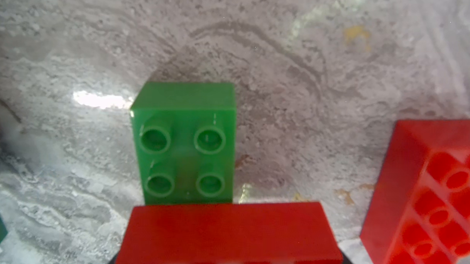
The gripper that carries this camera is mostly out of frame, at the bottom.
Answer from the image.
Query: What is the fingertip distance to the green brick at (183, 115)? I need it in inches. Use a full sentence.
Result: The green brick at (183, 115) lies roughly 2.1 inches from the fingertips.
